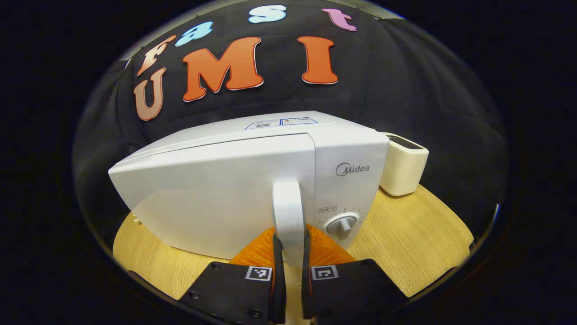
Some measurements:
Operator: Tell me the distance from the viewpoint to pixel (252, 261). Give it in mm.
Robot: 82 mm.
Operator: does pixel (256, 101) exceed 1000 mm in distance from the camera
Answer yes or no.
Robot: No.
Operator: Judging from the image, how far is pixel (370, 143) from pixel (391, 220)? Give it in mm.
Robot: 286 mm.
Operator: depth of pixel (391, 220)
Give it in mm.
Robot: 251 mm.
Operator: I need the depth offset of pixel (215, 253) relative to pixel (321, 150), please. Give it in mm.
Robot: 76 mm.
Operator: Estimate how far from the lens pixel (226, 140) is. Give it in mm.
Robot: 121 mm.
